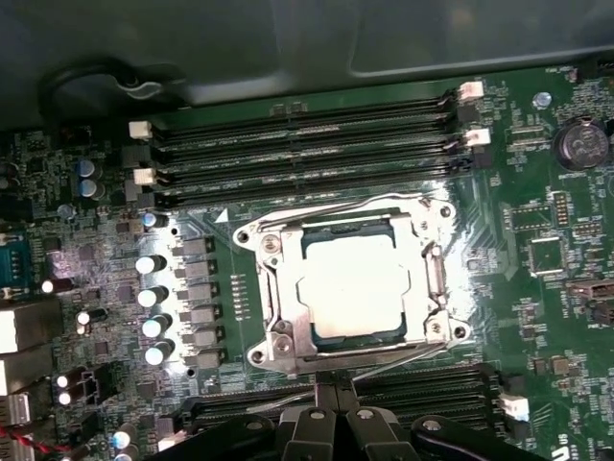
Measured point to point, the cpu cover at pixel (422, 289) and the motherboard at pixel (537, 202) are 7 centimeters apart.
The distance from the camera to the motherboard at pixel (537, 202) comes out to 18 centimeters.
In terms of distance to the camera, between the surface at (198, 56) and the cpu cover at pixel (422, 289) the larger belongs to the cpu cover at pixel (422, 289).
The distance from the camera to the surface at (393, 129) comes out to 17 centimeters.
The z-distance from the camera to the surface at (256, 109) is 18 centimeters.
